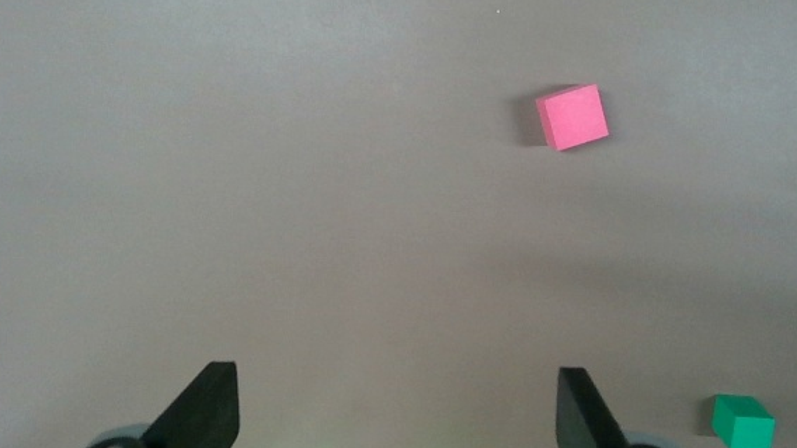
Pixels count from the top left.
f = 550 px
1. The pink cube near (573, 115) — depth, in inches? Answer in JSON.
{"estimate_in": 23.8}
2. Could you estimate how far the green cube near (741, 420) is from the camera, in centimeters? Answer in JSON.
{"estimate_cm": 67.5}
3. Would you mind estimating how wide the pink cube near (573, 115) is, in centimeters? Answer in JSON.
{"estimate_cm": 6.6}
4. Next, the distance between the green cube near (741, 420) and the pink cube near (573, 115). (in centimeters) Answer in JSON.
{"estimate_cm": 44.2}
